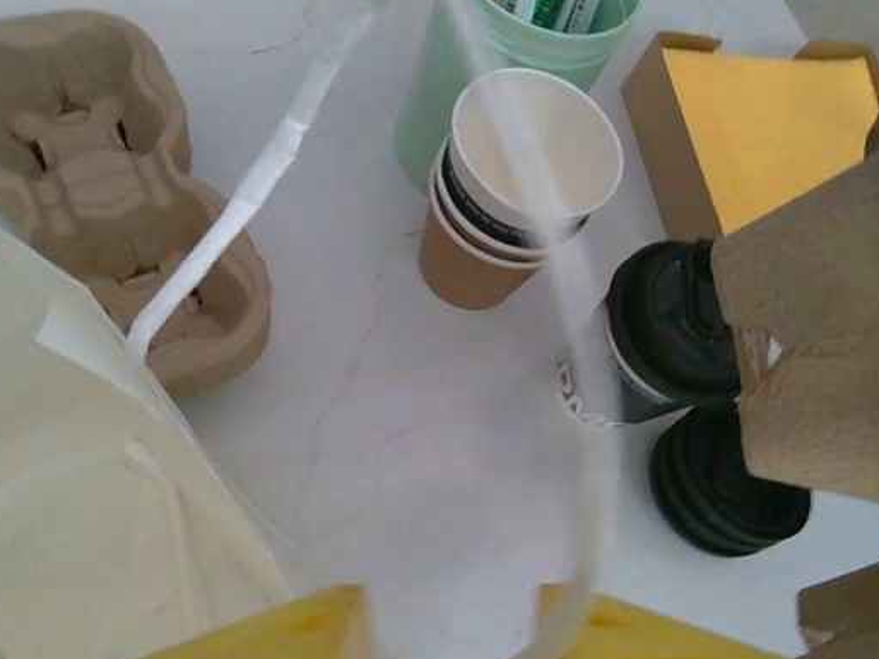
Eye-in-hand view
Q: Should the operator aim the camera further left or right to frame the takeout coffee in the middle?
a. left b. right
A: b.
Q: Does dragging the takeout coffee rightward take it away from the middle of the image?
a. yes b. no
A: a.
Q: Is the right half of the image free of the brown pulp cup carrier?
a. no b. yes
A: a.
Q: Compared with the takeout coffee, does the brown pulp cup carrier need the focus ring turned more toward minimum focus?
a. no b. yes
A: b.
